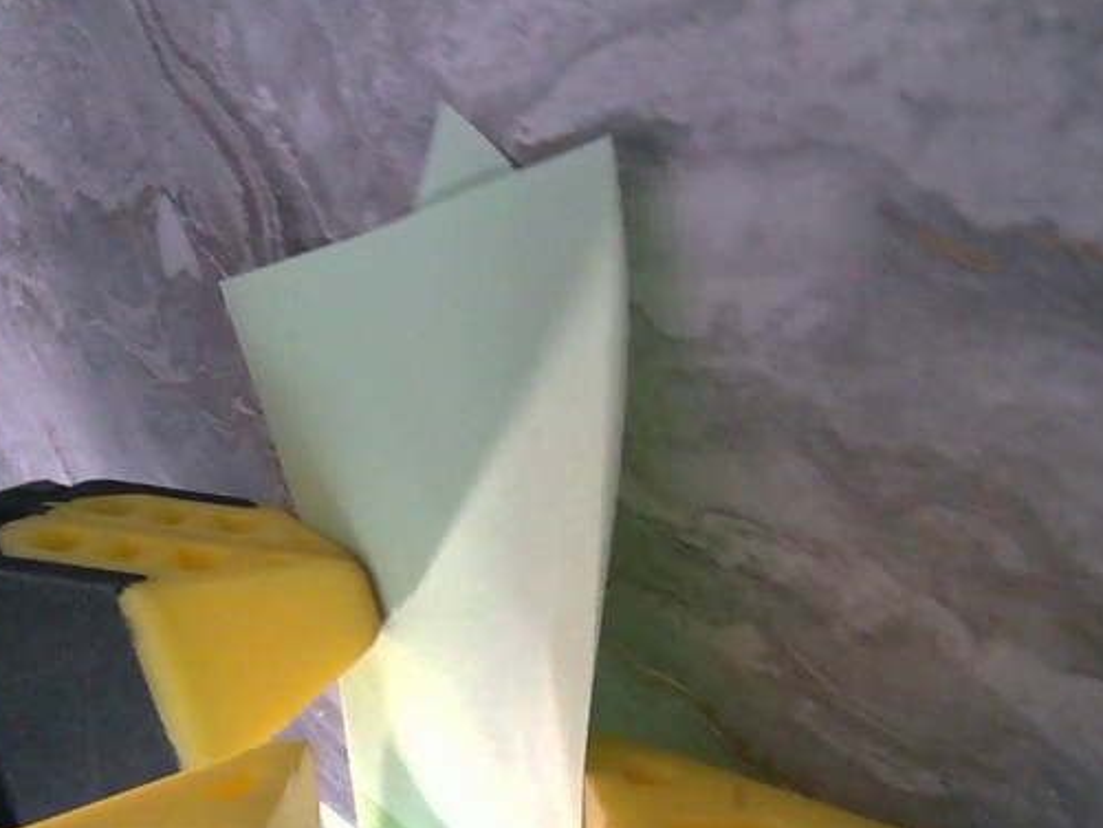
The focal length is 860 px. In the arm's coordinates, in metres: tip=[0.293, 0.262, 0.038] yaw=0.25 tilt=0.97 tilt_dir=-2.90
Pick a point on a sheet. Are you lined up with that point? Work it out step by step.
Sheet: pixel (481, 428)
Going straight down, the gripper lands at: (589, 693)
Error right in the image ≈ -0.021 m
Error up in the image ≈ 0.028 m
Image right, in the arm's axes = (cos(yaw), sin(yaw)) = (cos(0.25), sin(0.25)) = (0.969, 0.247)
Image up, in the arm's axes = (-sin(yaw), cos(yaw)) = (-0.247, 0.969)
Move = error right × image right + error up × image up = -0.021 × (0.969, 0.247) + 0.028 × (-0.247, 0.969) = (-0.027, 0.022) m
New position = tip + move = (0.293, 0.262) + (-0.027, 0.022) = (0.266, 0.284) m
Length of the move = √((-0.027)² + 0.022²) = 0.035 m
Lined up (within 0.02 m)? 0.035 ≥ 0.02, so no
